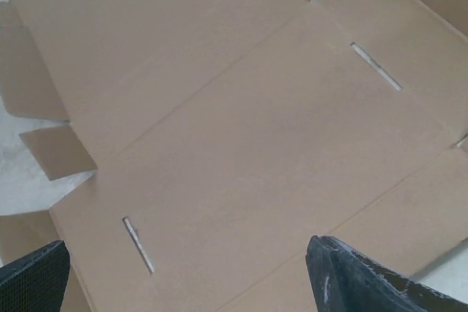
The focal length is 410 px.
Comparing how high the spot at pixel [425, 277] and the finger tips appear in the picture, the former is lower.
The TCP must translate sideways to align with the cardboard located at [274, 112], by 2.3 in to the right.
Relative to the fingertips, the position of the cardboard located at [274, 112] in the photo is higher.
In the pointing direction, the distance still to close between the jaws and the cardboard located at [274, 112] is 7.9 in.
